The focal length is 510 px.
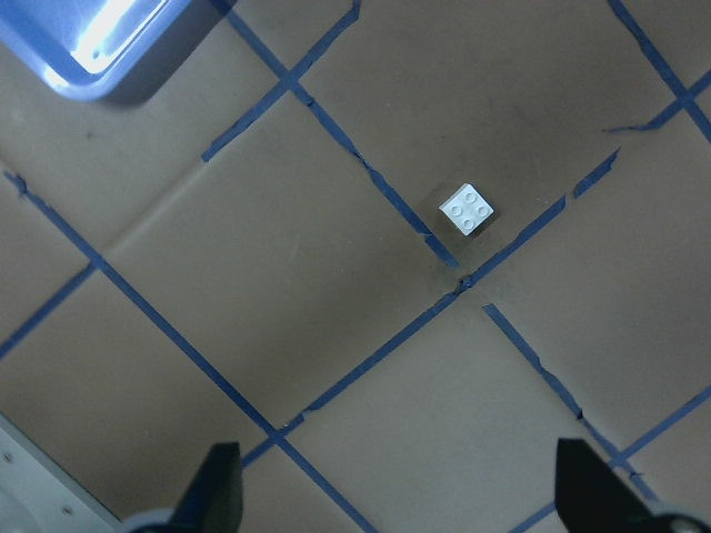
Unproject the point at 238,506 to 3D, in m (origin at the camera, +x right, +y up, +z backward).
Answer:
(-0.034, -0.067, -0.142)

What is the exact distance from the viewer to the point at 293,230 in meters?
0.461

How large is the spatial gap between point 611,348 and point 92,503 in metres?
0.534

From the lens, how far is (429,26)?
1.391 feet

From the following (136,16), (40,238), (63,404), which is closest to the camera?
(136,16)

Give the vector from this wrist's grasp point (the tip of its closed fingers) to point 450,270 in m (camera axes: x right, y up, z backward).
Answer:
(0.069, 0.053, -0.307)

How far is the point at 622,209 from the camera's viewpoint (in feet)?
1.486

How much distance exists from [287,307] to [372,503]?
22.2 centimetres

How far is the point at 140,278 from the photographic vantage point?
1.549ft

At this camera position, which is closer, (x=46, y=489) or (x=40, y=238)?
(x=40, y=238)

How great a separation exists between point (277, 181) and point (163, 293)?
149mm

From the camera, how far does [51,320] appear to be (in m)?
0.482

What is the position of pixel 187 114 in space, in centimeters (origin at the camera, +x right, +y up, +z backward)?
(-15.0, 12.7, -44.1)

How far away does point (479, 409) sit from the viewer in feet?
1.625

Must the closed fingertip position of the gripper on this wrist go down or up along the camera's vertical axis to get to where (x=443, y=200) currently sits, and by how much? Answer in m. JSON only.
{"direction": "up", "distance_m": 0.115}

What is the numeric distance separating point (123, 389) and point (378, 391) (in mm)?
246

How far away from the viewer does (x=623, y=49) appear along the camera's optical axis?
425 mm

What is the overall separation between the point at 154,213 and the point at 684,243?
0.475 m

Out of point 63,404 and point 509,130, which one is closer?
point 509,130

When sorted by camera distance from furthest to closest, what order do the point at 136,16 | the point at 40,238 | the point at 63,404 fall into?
the point at 63,404 > the point at 40,238 > the point at 136,16

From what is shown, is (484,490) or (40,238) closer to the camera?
(40,238)

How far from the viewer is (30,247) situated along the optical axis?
468 millimetres

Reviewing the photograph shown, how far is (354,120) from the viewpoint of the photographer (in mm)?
441

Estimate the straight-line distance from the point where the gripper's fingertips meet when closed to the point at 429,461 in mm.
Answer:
378

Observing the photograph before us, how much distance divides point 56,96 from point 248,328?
26.1 cm

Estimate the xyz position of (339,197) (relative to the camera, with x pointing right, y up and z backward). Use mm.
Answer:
(-20, 58, -454)

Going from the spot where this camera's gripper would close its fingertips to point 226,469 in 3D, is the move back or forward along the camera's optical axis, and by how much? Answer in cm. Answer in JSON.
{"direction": "back", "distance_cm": 3.0}
